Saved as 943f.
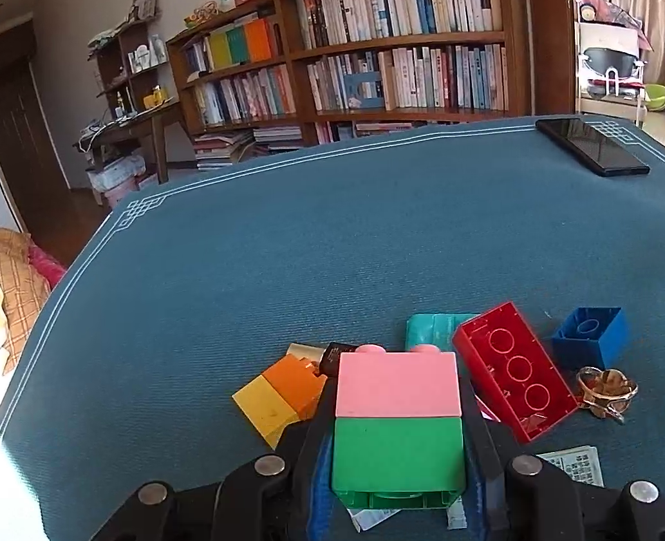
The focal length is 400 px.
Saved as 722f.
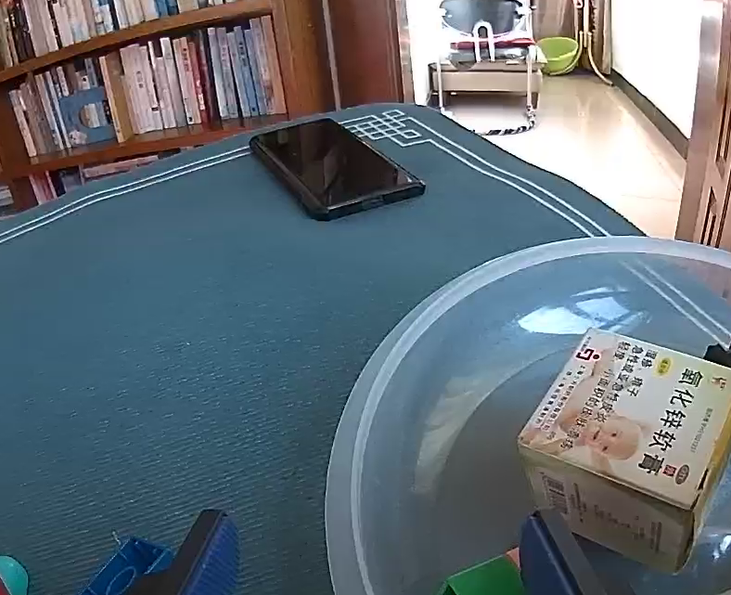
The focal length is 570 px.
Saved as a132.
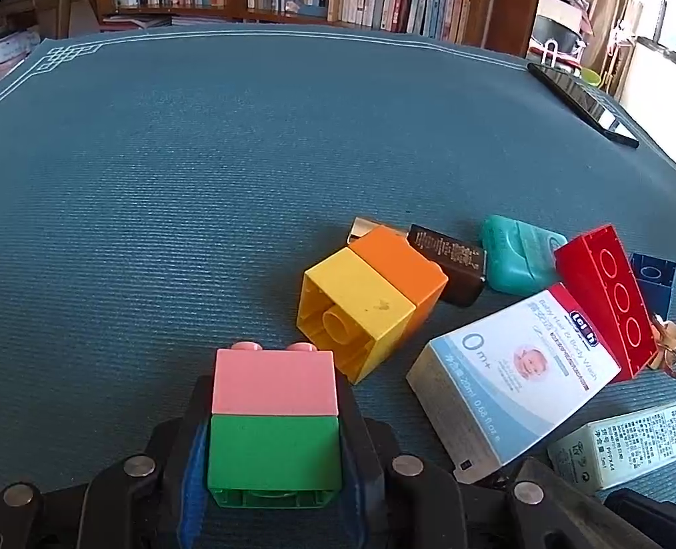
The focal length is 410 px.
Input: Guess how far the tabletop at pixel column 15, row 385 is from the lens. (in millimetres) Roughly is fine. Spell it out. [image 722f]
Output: two hundred forty-five millimetres
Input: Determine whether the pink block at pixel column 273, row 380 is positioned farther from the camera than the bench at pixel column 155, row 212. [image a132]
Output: no
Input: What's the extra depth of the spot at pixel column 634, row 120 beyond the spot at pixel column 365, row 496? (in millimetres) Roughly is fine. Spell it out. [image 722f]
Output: two thousand eight hundred ninety-four millimetres
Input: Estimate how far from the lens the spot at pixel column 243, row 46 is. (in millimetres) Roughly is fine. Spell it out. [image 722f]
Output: one thousand forty-three millimetres
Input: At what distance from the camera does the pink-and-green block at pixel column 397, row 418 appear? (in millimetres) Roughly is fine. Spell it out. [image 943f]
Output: eighty-nine millimetres
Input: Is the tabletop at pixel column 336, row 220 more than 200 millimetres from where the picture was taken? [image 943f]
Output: yes
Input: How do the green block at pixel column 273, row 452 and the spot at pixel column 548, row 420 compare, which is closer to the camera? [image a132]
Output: the green block at pixel column 273, row 452
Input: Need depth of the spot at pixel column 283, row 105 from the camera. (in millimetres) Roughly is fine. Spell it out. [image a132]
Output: two hundred sixty-one millimetres
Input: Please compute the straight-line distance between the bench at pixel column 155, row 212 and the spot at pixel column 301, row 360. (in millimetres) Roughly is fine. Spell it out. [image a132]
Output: one hundred fifteen millimetres
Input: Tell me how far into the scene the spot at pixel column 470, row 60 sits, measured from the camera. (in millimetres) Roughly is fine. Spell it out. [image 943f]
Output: one thousand eleven millimetres
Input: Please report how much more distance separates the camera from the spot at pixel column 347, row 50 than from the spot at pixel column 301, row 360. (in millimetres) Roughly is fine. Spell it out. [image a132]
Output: two hundred sixty-one millimetres
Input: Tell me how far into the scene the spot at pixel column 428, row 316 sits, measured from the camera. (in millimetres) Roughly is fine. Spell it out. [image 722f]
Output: one hundred ninety-one millimetres
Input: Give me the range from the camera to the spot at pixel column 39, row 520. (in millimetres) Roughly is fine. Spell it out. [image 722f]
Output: one hundred seventy-eight millimetres
